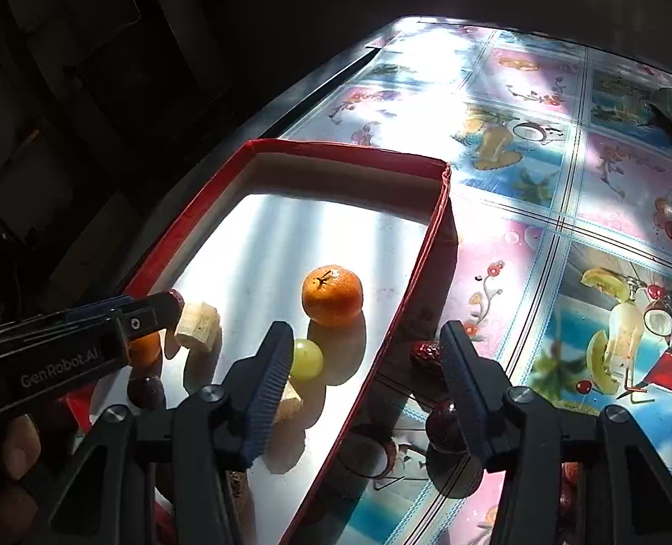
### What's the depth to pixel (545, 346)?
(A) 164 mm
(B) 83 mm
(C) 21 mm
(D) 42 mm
A

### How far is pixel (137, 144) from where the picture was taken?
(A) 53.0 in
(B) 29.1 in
A

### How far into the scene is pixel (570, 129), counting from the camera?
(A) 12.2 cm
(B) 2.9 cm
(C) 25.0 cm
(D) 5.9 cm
C

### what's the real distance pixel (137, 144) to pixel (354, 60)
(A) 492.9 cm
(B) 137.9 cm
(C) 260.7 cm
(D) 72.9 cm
B

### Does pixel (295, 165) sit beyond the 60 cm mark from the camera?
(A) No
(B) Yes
A

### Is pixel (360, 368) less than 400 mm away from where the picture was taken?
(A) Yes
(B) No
A

